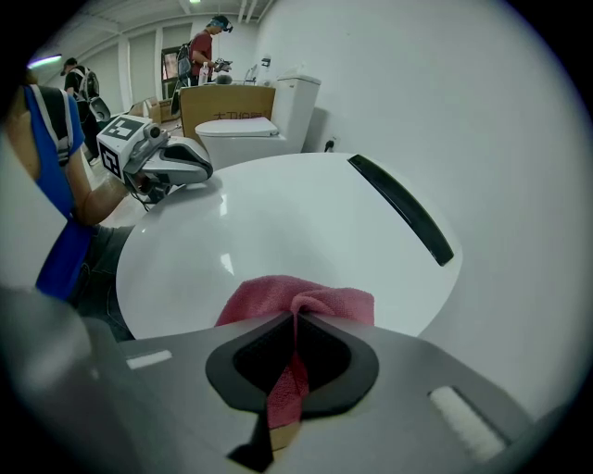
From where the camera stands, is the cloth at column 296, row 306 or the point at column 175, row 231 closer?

The cloth at column 296, row 306.

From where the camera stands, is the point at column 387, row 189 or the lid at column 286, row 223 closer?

The lid at column 286, row 223.

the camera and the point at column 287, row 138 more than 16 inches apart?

Yes.

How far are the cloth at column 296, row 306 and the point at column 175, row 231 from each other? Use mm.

174 millimetres.

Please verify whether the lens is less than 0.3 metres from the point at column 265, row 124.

No.

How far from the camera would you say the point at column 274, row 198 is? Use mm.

199 millimetres.

